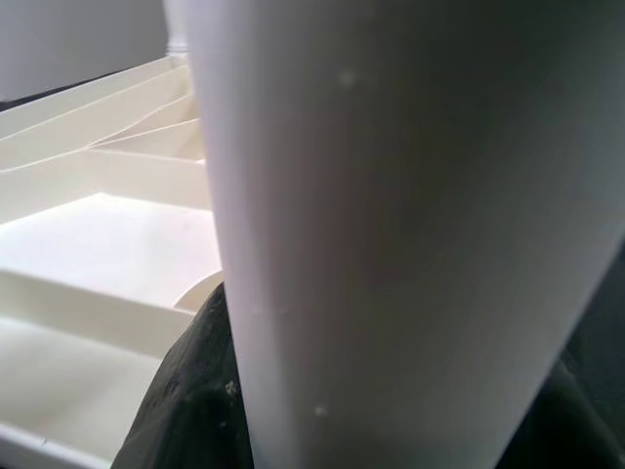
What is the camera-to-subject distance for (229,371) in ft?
0.198

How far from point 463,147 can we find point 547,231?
0.017 m

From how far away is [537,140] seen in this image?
43 mm

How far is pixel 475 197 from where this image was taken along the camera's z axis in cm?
4.5

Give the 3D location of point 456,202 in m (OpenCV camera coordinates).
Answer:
(0.016, -0.003, 0.046)

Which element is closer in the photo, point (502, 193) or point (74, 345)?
point (502, 193)

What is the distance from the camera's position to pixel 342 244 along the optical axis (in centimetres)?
5.0

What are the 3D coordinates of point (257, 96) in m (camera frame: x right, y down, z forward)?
(-0.006, -0.015, 0.045)

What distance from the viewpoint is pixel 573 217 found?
5.0cm

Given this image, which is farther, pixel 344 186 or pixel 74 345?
pixel 74 345

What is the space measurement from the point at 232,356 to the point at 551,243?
4.8 centimetres

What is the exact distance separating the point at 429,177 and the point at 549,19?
18 mm

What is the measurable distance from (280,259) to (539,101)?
0.115ft

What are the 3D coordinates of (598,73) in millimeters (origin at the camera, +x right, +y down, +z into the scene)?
(29, -16, 41)

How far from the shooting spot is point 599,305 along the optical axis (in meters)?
0.067

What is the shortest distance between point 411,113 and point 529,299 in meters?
0.031

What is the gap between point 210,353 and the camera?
63mm

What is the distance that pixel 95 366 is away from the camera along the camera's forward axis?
0.509ft

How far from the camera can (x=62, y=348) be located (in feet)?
0.535

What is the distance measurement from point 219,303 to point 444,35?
0.176 feet
